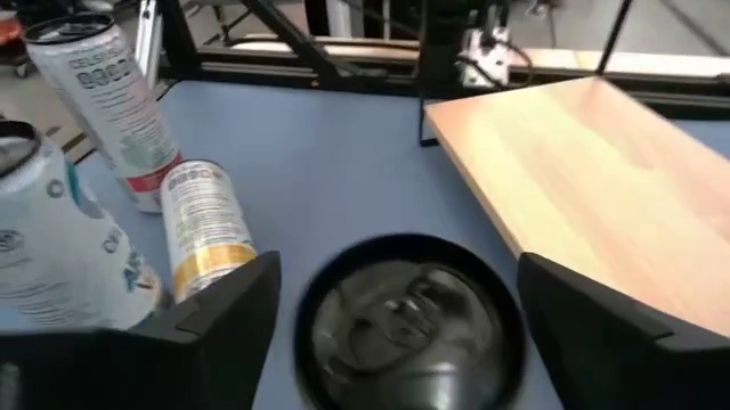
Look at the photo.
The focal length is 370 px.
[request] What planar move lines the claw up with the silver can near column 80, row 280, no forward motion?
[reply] left by 0.144 metres, down by 0.035 metres
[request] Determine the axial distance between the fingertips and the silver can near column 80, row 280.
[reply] 0.049 metres
